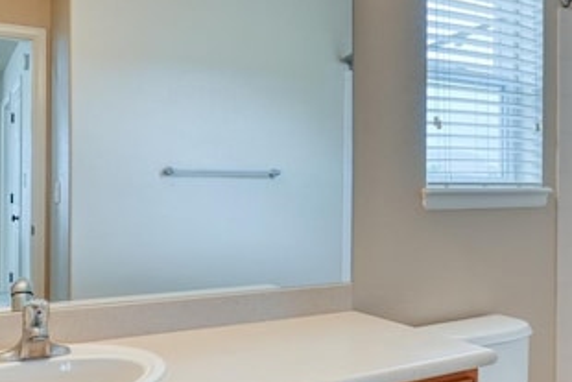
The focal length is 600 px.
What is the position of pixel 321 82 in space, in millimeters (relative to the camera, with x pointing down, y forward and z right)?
(-335, 1847, 112)

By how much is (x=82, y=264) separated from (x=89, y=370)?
0.31 meters

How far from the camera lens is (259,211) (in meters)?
1.76

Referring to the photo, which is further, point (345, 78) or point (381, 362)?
point (345, 78)

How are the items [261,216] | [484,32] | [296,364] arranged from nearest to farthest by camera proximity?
[296,364]
[261,216]
[484,32]

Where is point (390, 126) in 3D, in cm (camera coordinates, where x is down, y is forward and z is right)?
(-21, 195, 34)

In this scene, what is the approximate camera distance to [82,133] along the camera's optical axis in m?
1.54

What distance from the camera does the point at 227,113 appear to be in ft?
5.65

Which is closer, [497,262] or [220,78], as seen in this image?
[220,78]

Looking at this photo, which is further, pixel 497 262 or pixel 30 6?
pixel 497 262

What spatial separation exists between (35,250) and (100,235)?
0.16m

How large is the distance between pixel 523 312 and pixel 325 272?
95 centimetres

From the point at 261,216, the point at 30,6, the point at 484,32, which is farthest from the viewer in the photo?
the point at 484,32

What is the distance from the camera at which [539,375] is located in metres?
2.36

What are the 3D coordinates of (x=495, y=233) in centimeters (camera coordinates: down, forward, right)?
(16, 222, 78)

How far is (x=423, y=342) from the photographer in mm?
1427

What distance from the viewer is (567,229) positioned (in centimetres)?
243

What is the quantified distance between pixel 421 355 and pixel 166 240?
0.73 m

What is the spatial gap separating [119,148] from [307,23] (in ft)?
2.25

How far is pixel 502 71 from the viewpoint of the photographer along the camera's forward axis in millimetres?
2261

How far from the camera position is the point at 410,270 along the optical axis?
2.00m

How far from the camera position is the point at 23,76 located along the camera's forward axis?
1.50 m

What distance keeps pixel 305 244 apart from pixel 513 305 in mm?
980
